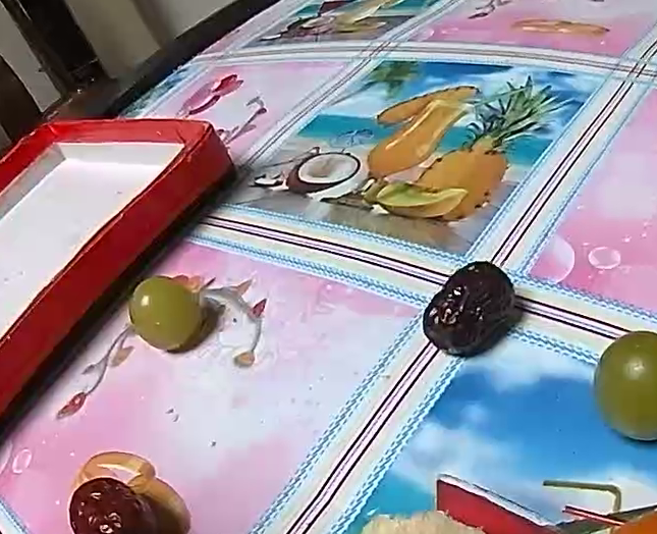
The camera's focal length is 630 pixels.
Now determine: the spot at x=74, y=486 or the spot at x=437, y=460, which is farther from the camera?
spot at x=74, y=486
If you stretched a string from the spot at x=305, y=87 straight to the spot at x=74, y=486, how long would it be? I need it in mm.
241
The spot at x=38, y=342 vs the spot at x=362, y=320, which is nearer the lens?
spot at x=362, y=320
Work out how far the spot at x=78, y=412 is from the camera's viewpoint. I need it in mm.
212
